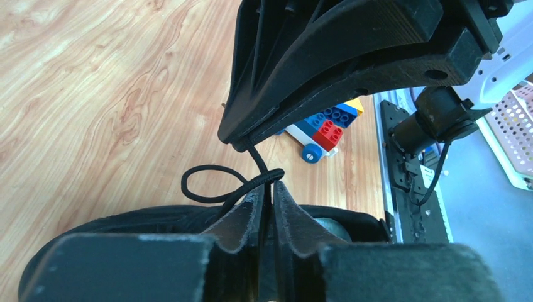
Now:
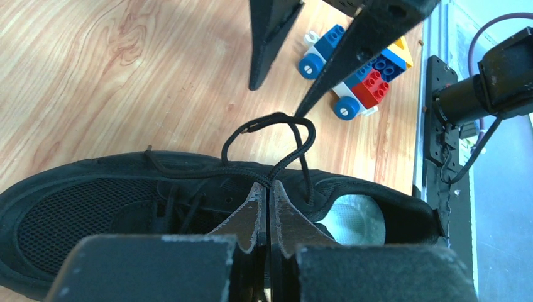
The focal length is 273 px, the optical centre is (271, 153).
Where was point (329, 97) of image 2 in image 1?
[296, 145]
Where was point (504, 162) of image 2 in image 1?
[470, 180]
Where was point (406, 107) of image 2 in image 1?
[367, 145]
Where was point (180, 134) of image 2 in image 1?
[173, 193]
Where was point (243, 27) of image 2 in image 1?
[217, 103]
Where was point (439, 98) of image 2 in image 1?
[394, 134]
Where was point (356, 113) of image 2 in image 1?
[320, 156]
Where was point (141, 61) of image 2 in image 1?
[138, 140]
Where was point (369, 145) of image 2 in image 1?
[338, 182]
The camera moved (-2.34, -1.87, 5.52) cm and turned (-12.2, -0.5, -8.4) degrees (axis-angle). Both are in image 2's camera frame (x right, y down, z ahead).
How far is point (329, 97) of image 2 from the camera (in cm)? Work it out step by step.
Same point in image 1: (296, 145)
Lens distortion: small
Without the rotation = (296, 145) rotated by (12.2, 0.5, 8.4) degrees = (304, 90)
Parallax in x = 304 − 329 = -25 px
Pixels from centre = 304 − 271 = 33 px
Depth = (focal length × move right − pixels from centre × move ahead) / parallax = (273 × (-2.34) − 33 × 5.52) / (-25) = (-638.82 − 182.16) / (-25) = -820.98 / (-25) = 32.8 cm
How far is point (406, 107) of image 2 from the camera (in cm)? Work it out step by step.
Same point in image 1: (367, 145)
Lens distortion: small
Without the rotation = (367, 145) rotated by (12.2, 0.5, 8.4) degrees = (376, 101)
Parallax in x = 376 − 406 = -30 px
Pixels from centre = 376 − 271 = 105 px
Depth = (focal length × move right − pixels from centre × move ahead) / parallax = (273 × (-2.34) − 105 × 5.52) / (-30) = (-638.82 − 579.6) / (-30) = -1218.42 / (-30) = 40.6 cm
